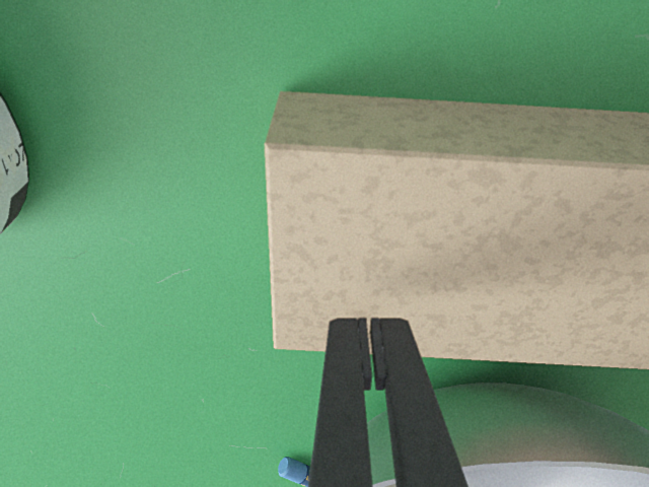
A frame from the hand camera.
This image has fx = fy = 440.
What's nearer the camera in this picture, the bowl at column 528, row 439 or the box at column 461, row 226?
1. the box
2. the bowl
1.

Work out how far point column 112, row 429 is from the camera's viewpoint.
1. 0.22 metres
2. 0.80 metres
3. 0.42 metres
1.

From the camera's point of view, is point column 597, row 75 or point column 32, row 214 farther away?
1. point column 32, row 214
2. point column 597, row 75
1.

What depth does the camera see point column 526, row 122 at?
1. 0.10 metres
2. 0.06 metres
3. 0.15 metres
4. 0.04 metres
1.

